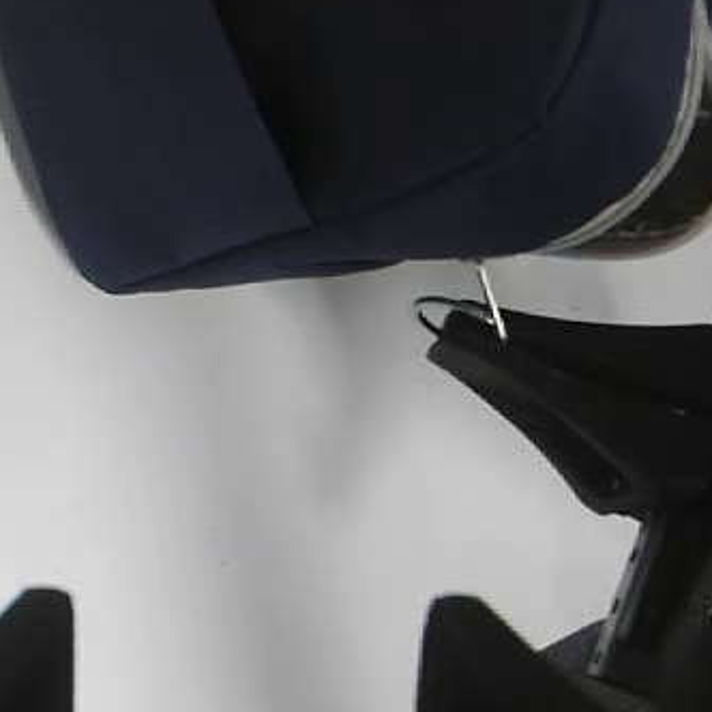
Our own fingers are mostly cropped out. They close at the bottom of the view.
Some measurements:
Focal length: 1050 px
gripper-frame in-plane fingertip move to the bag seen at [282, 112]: 0.7 cm right / 5.2 cm up.
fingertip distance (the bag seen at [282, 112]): 14.9 cm.
